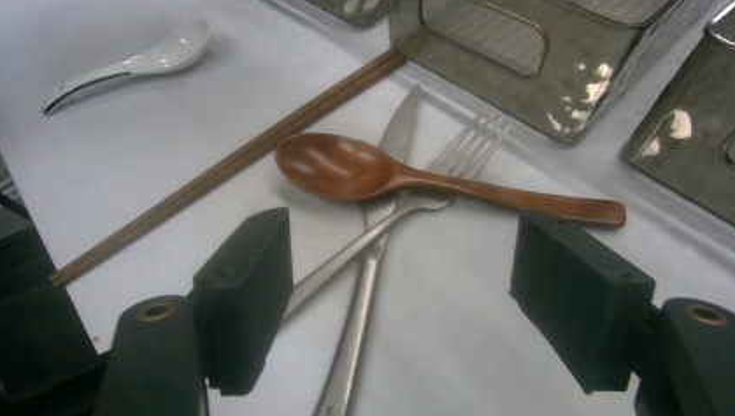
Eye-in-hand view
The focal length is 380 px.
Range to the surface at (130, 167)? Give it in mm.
Approximately 238 millimeters.

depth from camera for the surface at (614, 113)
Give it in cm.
23.3 centimeters from the camera.

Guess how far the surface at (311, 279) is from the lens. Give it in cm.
Its depth is about 18.6 centimeters.

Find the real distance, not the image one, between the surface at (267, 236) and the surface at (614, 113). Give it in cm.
Estimated: 23.7 centimeters.

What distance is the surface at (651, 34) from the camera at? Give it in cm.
Depth: 17.7 centimeters.

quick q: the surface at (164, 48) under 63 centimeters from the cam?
Yes.

